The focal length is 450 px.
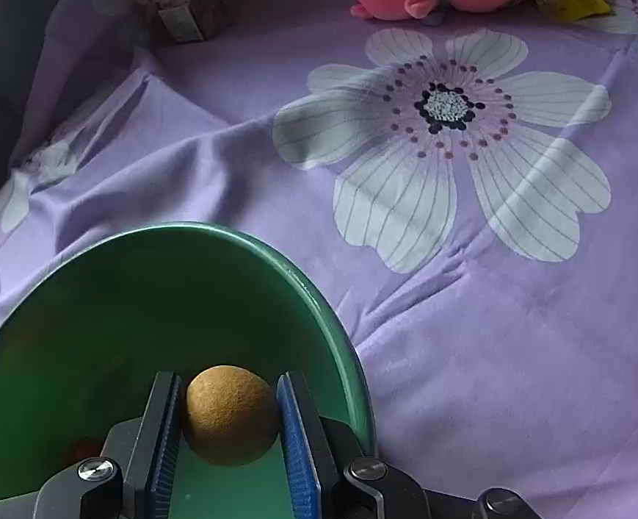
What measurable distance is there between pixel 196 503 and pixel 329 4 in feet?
1.514

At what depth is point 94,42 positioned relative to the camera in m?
0.461

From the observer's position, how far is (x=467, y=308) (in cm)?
20.4

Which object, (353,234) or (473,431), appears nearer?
(473,431)

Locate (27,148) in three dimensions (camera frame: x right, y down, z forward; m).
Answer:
(-0.361, -0.145, 0.474)

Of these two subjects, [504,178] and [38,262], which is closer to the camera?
[504,178]

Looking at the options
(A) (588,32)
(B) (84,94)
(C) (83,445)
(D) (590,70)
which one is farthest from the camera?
(B) (84,94)

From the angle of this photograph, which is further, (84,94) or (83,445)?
(84,94)

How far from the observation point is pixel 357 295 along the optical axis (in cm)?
22.6

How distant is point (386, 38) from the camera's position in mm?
369

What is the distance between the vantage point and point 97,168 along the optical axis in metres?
0.371

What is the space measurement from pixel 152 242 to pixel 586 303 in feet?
0.652

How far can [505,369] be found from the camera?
0.598 feet

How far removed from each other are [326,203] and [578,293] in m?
0.150

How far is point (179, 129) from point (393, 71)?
17.9cm

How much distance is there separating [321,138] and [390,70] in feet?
0.271

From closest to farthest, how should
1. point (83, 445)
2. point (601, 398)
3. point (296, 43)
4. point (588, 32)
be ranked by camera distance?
point (601, 398)
point (83, 445)
point (588, 32)
point (296, 43)

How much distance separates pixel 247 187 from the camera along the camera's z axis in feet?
0.946

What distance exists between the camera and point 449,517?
7.2 centimetres

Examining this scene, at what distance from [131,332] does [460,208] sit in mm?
186

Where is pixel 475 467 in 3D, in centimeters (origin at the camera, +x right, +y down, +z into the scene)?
(6.6, 8.1, 16.2)

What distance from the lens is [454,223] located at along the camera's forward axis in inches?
9.26

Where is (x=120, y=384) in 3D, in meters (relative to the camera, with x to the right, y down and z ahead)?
(-0.104, 0.067, 0.219)
